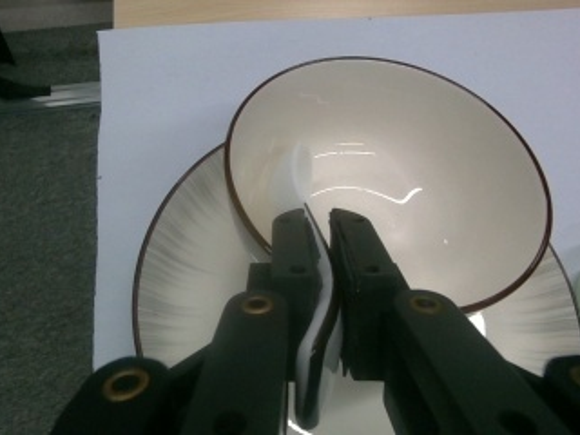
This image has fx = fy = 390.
Does the spoon near column 301, row 185 lie beyond 9.3 cm of the camera?
Yes.
Which is nearer to the camera, would you say: pixel column 66, row 381 or pixel column 343, row 131?
pixel column 343, row 131
What's the camera depth reading for pixel column 58, row 82? [cm] Number only.
113.1
Would pixel column 140, row 200 be more than 40 cm from the camera in this shot?
No.
Is pixel column 77, row 124 nearer the camera than pixel column 562, row 301 is?
No.
distance from camera to pixel column 564, row 232? [cm] Number only.
22.3
